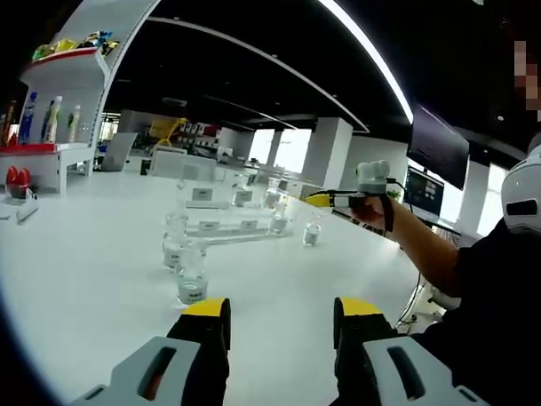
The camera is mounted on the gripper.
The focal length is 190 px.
Find the real distance, not the image one, between the spot at pixel column 124, row 251 and the spot at pixel column 326, row 318. Use a full sentence. Answer: A string stretched from the spot at pixel column 124, row 251 to the spot at pixel column 326, row 318 would measure 36.4 centimetres.
Which of these is closer to the viewer: the spot at pixel column 418, row 178 or the spot at pixel column 124, row 251? Use a full sentence. Answer: Between the spot at pixel column 418, row 178 and the spot at pixel column 124, row 251, the one that comes first in depth is the spot at pixel column 124, row 251.
Tell me the distance from the viewpoint to the spot at pixel column 243, row 155. Use a full sentence. Answer: The camera sees the spot at pixel column 243, row 155 at a depth of 554.1 centimetres.
Please tell me the depth of the spot at pixel column 133, row 245 as seen from the camera. Use a full sentence. Answer: Measured from the camera, the spot at pixel column 133, row 245 is 28.9 centimetres away.
the depth at the spot at pixel column 306, row 81? Use a full sentence. Answer: The distance between the lens and the spot at pixel column 306, row 81 is 289.1 centimetres.
Compute the depth of the spot at pixel column 258, row 155 in camera coordinates. Use a full sentence. Answer: Seen from the camera, the spot at pixel column 258, row 155 lies at a depth of 540.1 centimetres.
does the spot at pixel column 326, row 318 sit further than 50 centimetres away from the lens
(Y/N) Answer: N.
